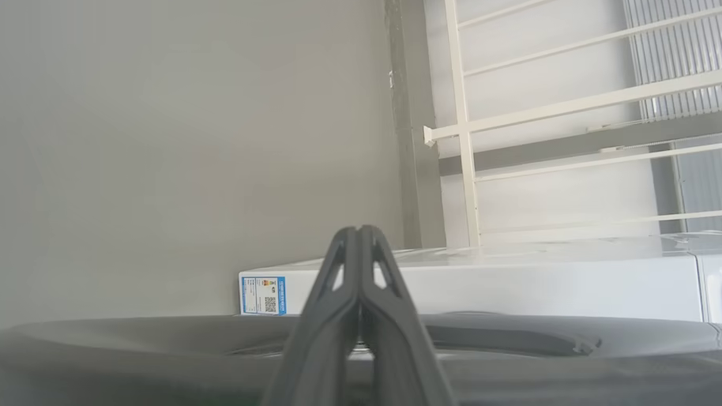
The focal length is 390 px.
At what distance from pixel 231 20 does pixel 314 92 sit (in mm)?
254

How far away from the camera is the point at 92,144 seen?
53.1 cm

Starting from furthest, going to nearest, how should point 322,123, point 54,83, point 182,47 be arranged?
1. point 322,123
2. point 182,47
3. point 54,83

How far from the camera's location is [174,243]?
0.622 metres

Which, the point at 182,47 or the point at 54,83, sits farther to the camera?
the point at 182,47

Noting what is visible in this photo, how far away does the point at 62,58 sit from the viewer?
50.2cm

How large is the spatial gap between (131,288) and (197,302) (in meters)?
0.110

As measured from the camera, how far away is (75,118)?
0.515 meters

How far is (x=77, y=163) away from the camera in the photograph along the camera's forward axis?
0.514m

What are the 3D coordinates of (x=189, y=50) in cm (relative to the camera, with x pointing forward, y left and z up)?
(66.0, 30.0, 26.6)

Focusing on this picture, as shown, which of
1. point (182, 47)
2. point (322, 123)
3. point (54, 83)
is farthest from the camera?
point (322, 123)

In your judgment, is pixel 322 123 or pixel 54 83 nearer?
pixel 54 83

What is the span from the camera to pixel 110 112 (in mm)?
553

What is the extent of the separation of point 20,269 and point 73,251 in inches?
2.31

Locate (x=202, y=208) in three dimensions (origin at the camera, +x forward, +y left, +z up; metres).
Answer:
(0.668, 0.268, -0.010)

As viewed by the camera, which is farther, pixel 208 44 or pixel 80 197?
pixel 208 44

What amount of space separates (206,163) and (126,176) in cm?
13.4

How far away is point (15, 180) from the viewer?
45.8 cm

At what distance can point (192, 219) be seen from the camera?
64.9 centimetres

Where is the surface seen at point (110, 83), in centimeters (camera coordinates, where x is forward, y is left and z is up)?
(55.3, 36.4, 17.4)

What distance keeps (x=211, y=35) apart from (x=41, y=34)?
0.272 m

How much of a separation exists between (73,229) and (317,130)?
1.770ft

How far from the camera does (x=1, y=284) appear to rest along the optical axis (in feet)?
1.460
